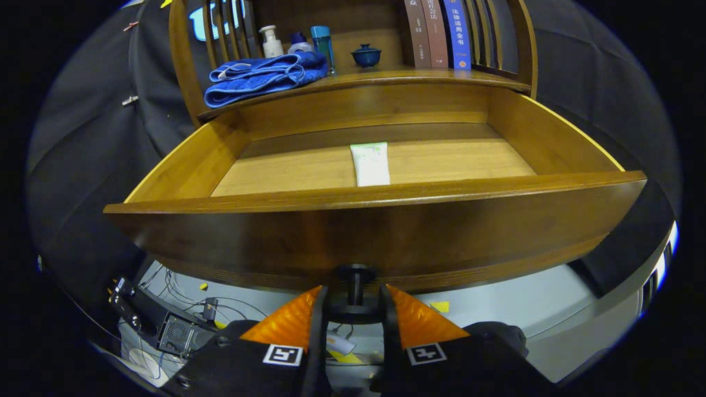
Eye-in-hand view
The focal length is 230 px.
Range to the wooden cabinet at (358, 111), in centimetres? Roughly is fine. 39
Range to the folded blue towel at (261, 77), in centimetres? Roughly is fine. 26
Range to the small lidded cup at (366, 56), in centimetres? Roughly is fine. 39
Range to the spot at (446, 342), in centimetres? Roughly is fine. 6
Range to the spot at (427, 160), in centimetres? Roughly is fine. 30
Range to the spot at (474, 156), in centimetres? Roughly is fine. 29
